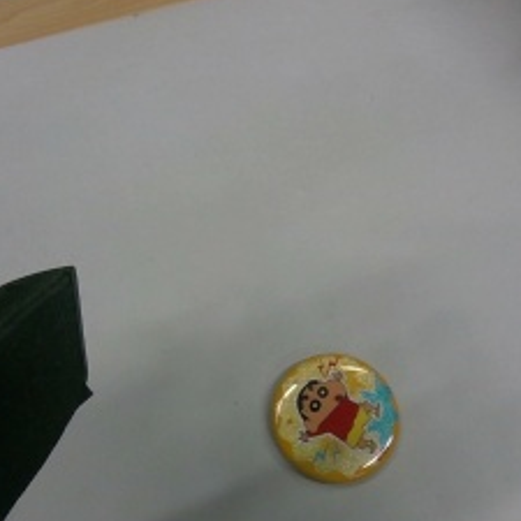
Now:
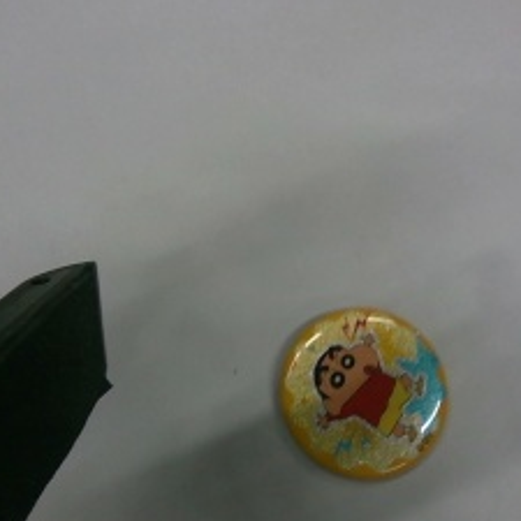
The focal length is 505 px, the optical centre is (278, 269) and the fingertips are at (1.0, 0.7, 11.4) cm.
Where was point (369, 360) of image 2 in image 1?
[339, 391]
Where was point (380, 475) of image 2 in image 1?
[349, 480]
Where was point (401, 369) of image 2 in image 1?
[363, 397]
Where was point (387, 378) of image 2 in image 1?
[353, 404]
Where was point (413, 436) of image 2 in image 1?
[373, 448]
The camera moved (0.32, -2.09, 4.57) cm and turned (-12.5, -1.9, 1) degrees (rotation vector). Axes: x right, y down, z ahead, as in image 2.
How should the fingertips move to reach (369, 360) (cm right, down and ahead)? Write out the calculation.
Match in image 1: (339, 391)
Lens distortion: small
Corrected for the turn = (339, 391) rotated by (12.5, 1.9, -1) degrees = (355, 278)
Parallax in y = 278 − 360 = -82 px
Pixels from centre = 278 − 269 = 9 px
Depth = (focal length × move down − pixels from centre × move ahead) ÷ parallax = (505 × (-2.09) − 9 × 4.57) ÷ (-82) = (-1055.45 − 41.13) ÷ (-82) = -1096.58 ÷ (-82) = 13.4 cm
Right of the camera = (x − centre x) × depth ÷ focal length = (369 − 278) × 13.4 ÷ 505 = 2.4 cm
Down from the camera = (y − centre y) × depth ÷ focal length = (360 − 269) × 13.4 ÷ 505 = 2.4 cm
From the fingertips = (right, down, depth) − fingertips = (2.4, 2.4, 13.4) − (1.0, 0.7, 11.4) = (1.4, 1.7, 2.0) cm
If I closed now, would that point be between the fingertips? no
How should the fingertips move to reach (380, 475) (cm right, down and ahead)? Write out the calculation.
Match in image 1: (349, 480)
Lens distortion: small
Corrected for the turn = (349, 480) rotated by (12.5, 1.9, -1) degrees = (364, 359)
Parallax in y = 359 − 475 = -116 px
Pixels from centre = 359 − 269 = 90 px
Depth = (focal length × move down − pixels from centre × move ahead) ÷ parallax = (505 × (-2.09) − 90 × 4.57) ÷ (-116) = (-1055.45 − 411.3) ÷ (-116) = -1466.75 ÷ (-116) = 12.6 cm
Right of the camera = (x − centre x) × depth ÷ focal length = (380 − 278) × 12.6 ÷ 505 = 2.5 cm
Down from the camera = (y − centre y) × depth ÷ focal length = (475 − 269) × 12.6 ÷ 505 = 5.1 cm
From the fingertips = (right, down, depth) − fingertips = (2.5, 5.1, 12.6) − (1.0, 0.7, 11.4) = (1.5, 4.4, 1.2) cm
If I closed now, would that point be between the fingertips? no
